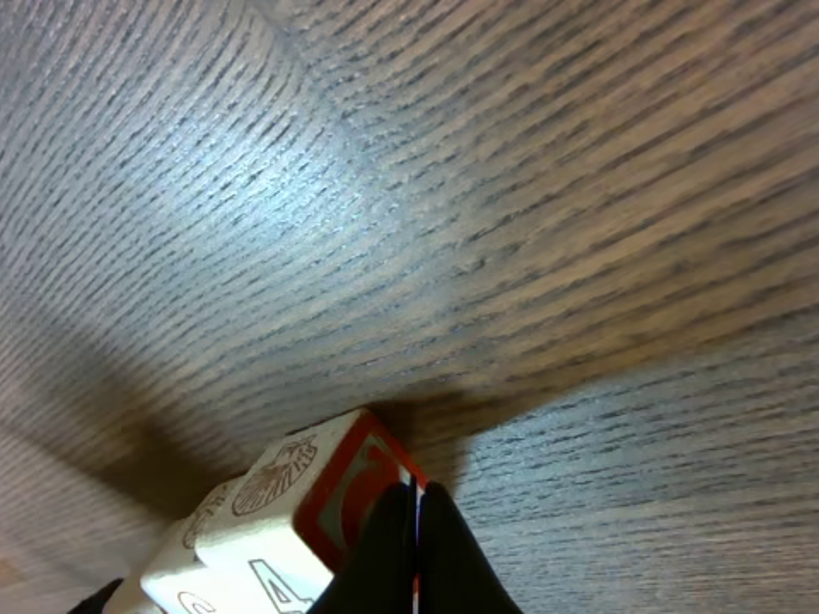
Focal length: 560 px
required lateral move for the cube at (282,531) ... Left.
